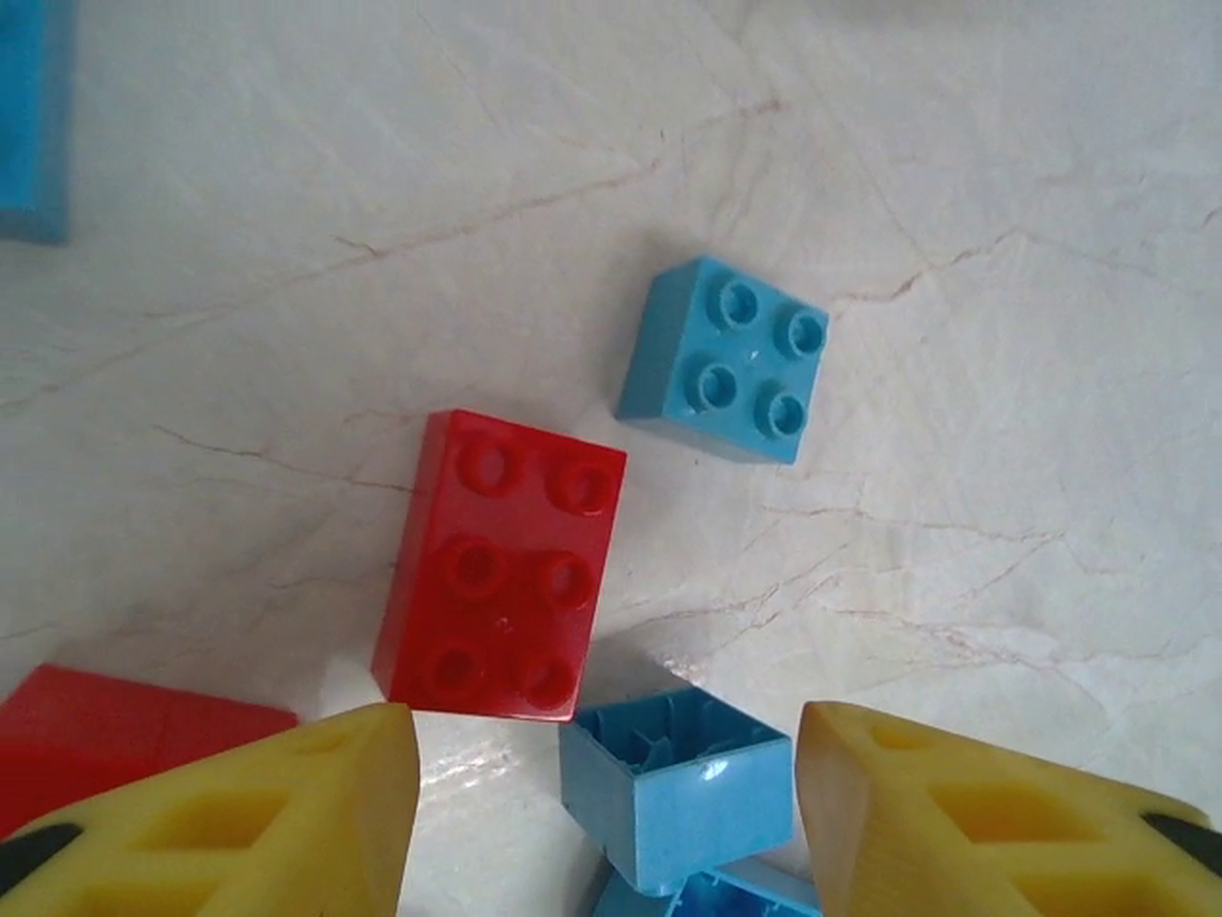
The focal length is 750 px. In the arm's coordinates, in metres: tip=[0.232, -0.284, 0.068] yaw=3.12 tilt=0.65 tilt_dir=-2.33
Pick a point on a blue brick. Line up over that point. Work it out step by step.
Blue brick: at (673, 780)
Going straight down, the gripper lands at: (515, 681)
Gap right in the image: about 0.022 m
Gap up in the image: about -0.017 m
Image right, in the arm's axes = (cos(yaw), sin(yaw)) = (cos(3.12), sin(3.12)) = (-1.000, 0.022)
Image up, in the arm's axes = (-sin(yaw), cos(yaw)) = (-0.022, -1.000)
Move = gap right * image right + gap up * image up = 0.022 * (-1.000, 0.022) + (-0.017) * (-0.022, -1.000) = (-0.022, 0.017) m
Goal = tip + move = (0.232, -0.284) + (-0.022, 0.017) = (0.210, -0.267) m
Length of the move = sqrt((-0.022)^2 + 0.017^2) = 0.028 m
Lined up to begin with (within 0.02 m)? 0.028 >= 0.02, so no
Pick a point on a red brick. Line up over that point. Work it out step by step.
Red brick: at (501, 562)
Going straight down, the gripper lands at: (515, 681)
Gap right in the image: about -0.003 m
Gap up in the image: about 0.020 m
Image right, in the arm's axes = (cos(yaw), sin(yaw)) = (cos(3.12), sin(3.12)) = (-1.000, 0.022)
Image up, in the arm's axes = (-sin(yaw), cos(yaw)) = (-0.022, -1.000)
Move = gap right * image right + gap up * image up = -0.003 * (-1.000, 0.022) + 0.020 * (-0.022, -1.000) = (0.003, -0.020) m
Goal = tip + move = (0.232, -0.284) + (0.003, -0.020) = (0.235, -0.304) m
Length of the move = sqrt(0.003^2 + (-0.020)^2) = 0.02022 m
Lined up to begin with (within 0.02 m)? 0.02022 >= 0.02, so no
